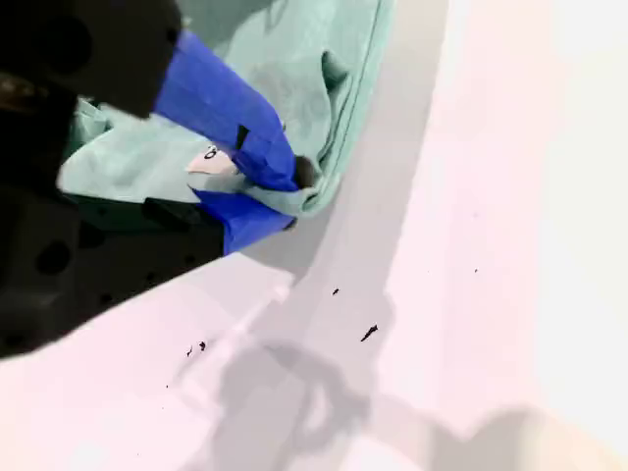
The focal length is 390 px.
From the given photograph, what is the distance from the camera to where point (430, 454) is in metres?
0.116

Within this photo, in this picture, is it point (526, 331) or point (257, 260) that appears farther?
point (257, 260)

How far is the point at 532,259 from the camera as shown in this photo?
11.4 cm

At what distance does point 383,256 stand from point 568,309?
5.7 cm

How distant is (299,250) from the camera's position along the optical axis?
150 millimetres

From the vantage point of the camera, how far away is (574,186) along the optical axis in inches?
4.50

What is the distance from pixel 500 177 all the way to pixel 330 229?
0.062 m

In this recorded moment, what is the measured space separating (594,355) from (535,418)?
0.077 ft

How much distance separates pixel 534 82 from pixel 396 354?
0.328 feet

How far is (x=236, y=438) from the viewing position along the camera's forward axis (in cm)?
14.0

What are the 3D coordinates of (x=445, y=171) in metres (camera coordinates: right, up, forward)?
(0.044, 0.024, 0.132)

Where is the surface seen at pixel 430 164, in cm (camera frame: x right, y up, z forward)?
(4.0, 2.7, 13.6)

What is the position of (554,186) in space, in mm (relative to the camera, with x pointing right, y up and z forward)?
(72, 16, 116)

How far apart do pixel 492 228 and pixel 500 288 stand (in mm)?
19

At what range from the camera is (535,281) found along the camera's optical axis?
11.3 cm

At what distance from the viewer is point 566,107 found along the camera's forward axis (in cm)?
12.0

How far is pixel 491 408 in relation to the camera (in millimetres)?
112

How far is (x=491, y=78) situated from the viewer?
0.132 m

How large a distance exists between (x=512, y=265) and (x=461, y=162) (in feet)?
0.125
